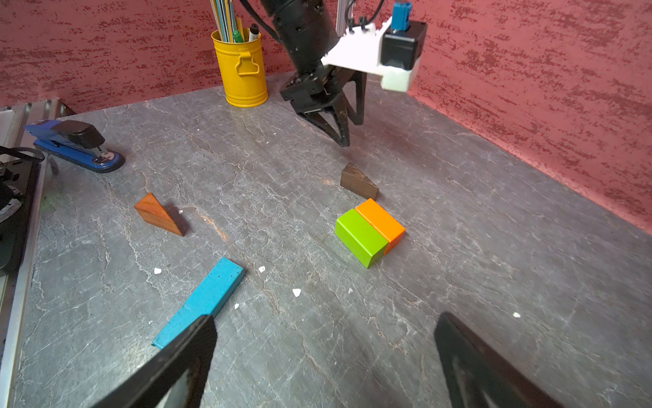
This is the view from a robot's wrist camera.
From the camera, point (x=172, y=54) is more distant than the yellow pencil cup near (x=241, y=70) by 9.3 centimetres.
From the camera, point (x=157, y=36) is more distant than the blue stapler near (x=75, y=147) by 15.6 centimetres.
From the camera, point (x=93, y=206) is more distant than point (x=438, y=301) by 5.4 centimetres.
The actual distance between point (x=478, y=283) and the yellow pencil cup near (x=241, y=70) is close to 50.1 centimetres.
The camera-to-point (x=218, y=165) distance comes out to 37.6 centimetres.
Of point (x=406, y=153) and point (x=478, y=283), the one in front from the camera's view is point (x=478, y=283).
